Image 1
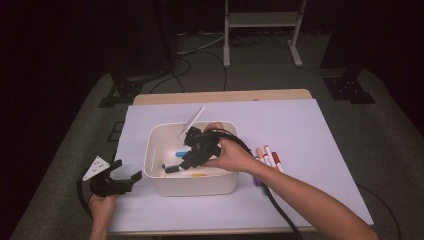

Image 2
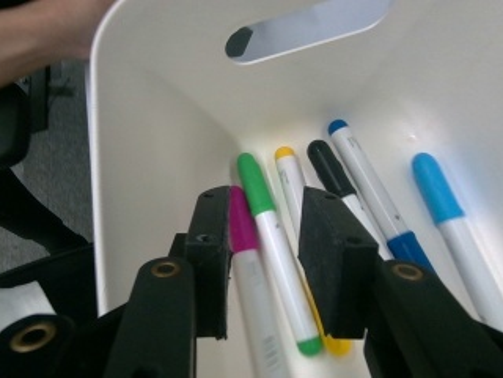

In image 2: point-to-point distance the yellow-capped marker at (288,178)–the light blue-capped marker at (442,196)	95mm
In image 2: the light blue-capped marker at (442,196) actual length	45mm
